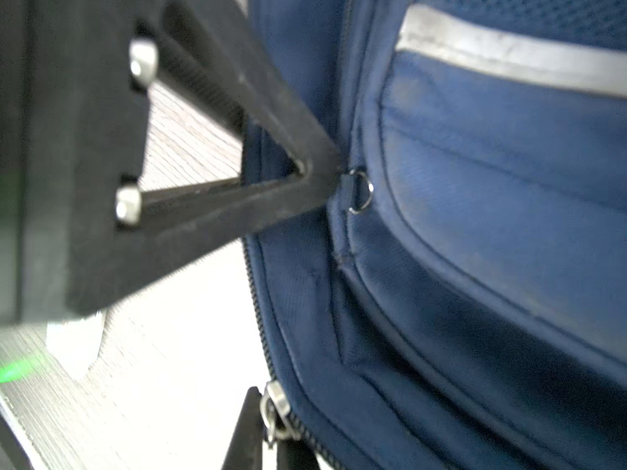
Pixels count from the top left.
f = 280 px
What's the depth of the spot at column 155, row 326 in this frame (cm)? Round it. approx. 18cm
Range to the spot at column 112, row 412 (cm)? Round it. approx. 19cm
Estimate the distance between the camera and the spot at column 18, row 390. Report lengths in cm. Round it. approx. 21cm
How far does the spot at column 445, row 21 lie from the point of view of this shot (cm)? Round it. approx. 9cm
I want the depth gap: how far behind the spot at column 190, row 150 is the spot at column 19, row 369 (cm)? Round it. approx. 4cm
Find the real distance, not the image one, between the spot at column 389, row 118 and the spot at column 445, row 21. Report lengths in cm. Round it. approx. 3cm
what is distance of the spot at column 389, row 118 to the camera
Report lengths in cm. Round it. approx. 10cm
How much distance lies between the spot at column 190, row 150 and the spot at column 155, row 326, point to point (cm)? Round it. approx. 11cm
